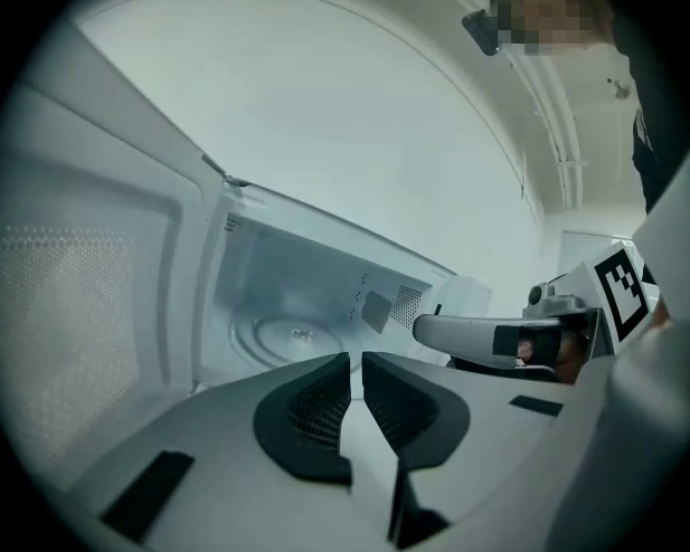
camera depth of the turntable plate at [284, 331] ... 32.0 centimetres.
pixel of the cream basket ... No cream basket in this image.
